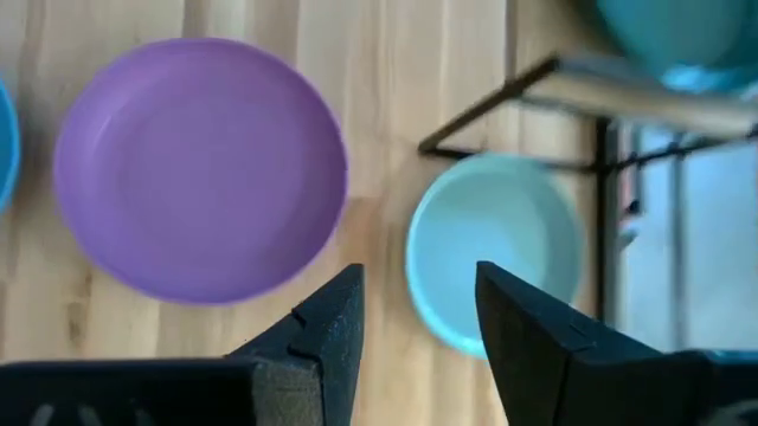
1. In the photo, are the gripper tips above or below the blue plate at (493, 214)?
below
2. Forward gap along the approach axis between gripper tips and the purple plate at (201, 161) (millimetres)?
around 199 mm
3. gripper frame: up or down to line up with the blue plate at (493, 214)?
down
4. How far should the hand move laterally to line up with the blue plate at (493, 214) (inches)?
3.6 in right
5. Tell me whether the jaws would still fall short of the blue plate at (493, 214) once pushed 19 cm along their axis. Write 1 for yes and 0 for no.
1
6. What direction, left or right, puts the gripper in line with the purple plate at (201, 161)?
left
